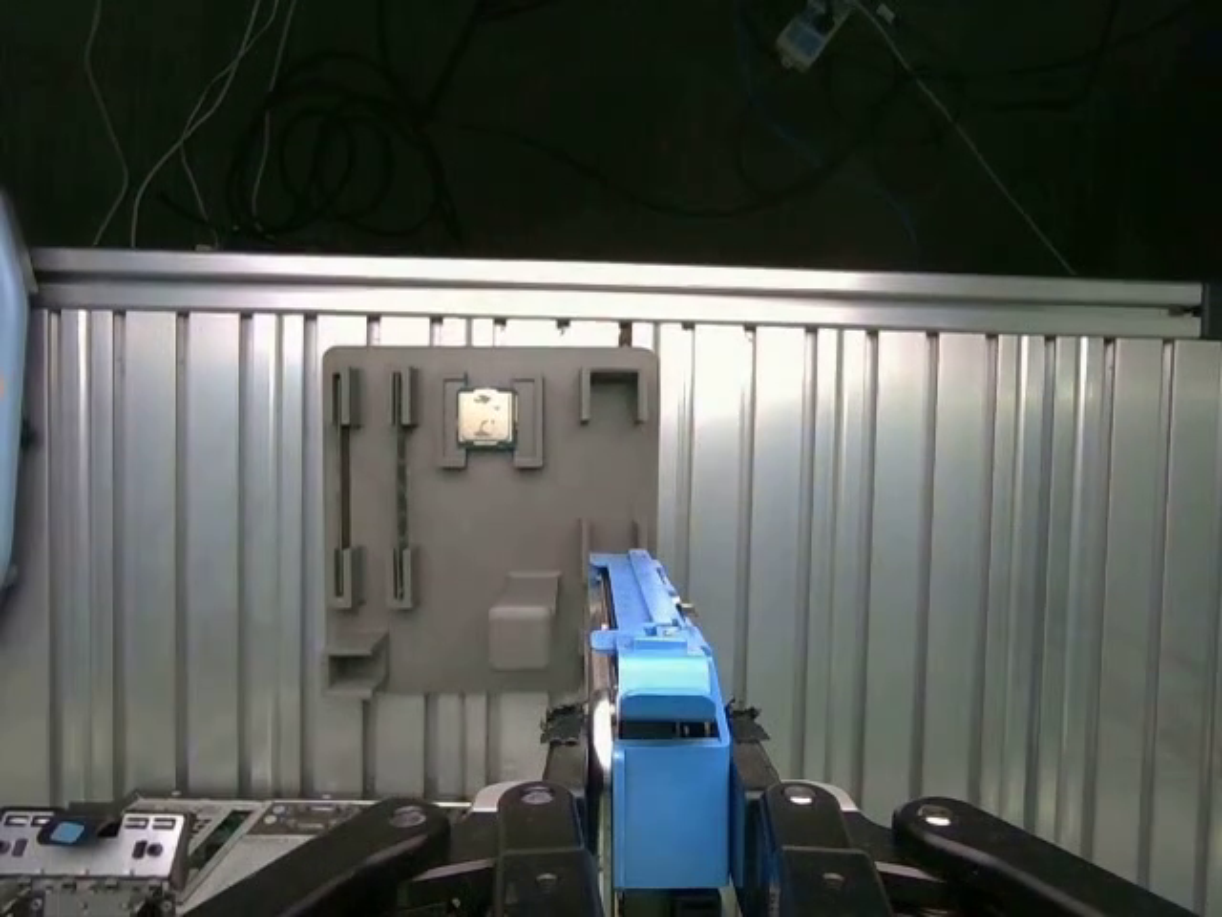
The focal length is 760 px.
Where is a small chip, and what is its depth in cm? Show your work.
Position in the image: (482, 413)
Edges: (486, 388), (486, 447)
Size in pixels = 447 - 388 = 59 px
Physical size ≈ 3.6 cm
Depth = focal length · physical size / size in pixels = 760 · 3.6 / 59 = 46.4 cm
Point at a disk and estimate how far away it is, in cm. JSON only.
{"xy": [667, 774], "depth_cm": 13.2}
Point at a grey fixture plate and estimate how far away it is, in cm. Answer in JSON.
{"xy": [487, 575], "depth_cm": 47.4}
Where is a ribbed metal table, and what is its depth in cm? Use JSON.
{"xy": [917, 575], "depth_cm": 49.1}
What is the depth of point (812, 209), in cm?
130.3
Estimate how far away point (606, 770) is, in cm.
13.5
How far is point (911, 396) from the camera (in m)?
0.488
